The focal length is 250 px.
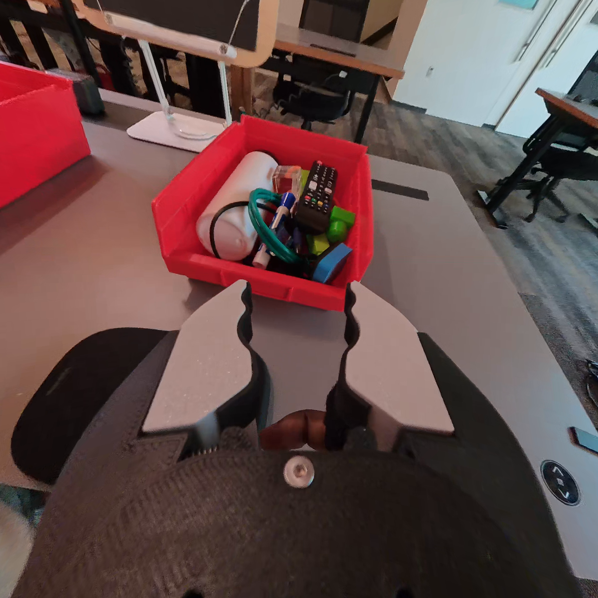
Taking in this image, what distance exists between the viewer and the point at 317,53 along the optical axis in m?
1.30

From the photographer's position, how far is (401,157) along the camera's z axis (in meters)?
2.60

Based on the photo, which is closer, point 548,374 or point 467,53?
point 548,374

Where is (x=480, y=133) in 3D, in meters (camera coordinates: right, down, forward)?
(2.671, -2.438, 3.688)

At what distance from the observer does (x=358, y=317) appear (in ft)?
0.33

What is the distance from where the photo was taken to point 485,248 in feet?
1.56

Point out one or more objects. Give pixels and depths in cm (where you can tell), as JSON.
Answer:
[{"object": "blue marker", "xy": [280, 210], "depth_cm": 33.3}, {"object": "clear cube", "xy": [286, 176]}, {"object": "grey table", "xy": [97, 258], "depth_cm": 30.8}, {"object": "blue block", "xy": [331, 267], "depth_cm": 26.3}, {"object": "white bottle", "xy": [234, 197], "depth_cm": 30.9}, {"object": "black remote", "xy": [317, 197], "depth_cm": 34.1}]

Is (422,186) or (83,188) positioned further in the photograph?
(422,186)

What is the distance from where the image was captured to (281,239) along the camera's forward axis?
11.53 inches

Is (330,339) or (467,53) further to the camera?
(467,53)

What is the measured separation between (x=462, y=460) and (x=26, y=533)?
0.30m

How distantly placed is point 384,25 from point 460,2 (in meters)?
1.94

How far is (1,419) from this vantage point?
19.7cm

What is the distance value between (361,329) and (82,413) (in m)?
0.23

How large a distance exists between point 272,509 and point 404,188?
2.139 feet

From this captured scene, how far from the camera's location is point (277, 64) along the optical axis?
1437 millimetres

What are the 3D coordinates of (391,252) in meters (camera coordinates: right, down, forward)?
(0.153, -0.077, 0.417)

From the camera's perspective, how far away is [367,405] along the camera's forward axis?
0.220 feet
